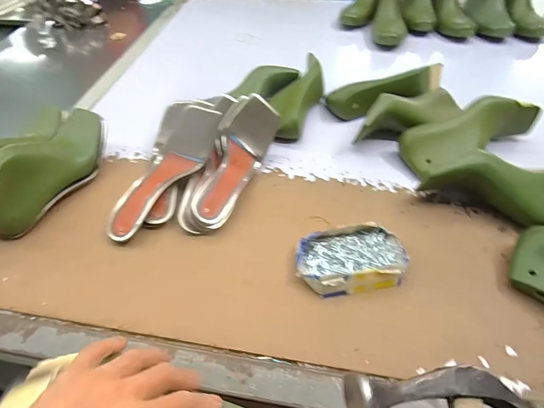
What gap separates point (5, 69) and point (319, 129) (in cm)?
109.6

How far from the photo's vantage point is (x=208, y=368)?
34.7 cm

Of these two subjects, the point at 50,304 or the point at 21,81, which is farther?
the point at 21,81

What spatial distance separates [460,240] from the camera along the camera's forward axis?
0.471m

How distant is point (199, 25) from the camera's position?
3.239ft

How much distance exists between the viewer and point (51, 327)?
1.232 ft

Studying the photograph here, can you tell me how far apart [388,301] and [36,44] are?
145.4 centimetres

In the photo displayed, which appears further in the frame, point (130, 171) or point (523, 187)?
point (130, 171)

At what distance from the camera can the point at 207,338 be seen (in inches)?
14.84

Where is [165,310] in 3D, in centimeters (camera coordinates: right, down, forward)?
(-12.6, 12.5, 39.6)

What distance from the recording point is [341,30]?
0.974m

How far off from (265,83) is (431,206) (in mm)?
357

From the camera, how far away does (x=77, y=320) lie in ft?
1.265

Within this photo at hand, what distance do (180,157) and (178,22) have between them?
656 millimetres

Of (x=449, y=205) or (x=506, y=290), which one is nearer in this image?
(x=506, y=290)

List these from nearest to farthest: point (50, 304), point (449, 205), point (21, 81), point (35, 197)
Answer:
point (50, 304)
point (35, 197)
point (449, 205)
point (21, 81)

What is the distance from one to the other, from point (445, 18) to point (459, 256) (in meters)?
0.734

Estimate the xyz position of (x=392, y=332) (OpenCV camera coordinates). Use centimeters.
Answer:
(13.1, 14.0, 38.3)

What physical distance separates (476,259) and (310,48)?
2.550ft

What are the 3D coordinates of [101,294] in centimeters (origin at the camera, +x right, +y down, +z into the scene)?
(-20.8, 11.0, 40.5)

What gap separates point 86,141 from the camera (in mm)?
529

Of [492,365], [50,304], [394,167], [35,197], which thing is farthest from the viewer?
[394,167]

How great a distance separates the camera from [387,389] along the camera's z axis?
0.690ft
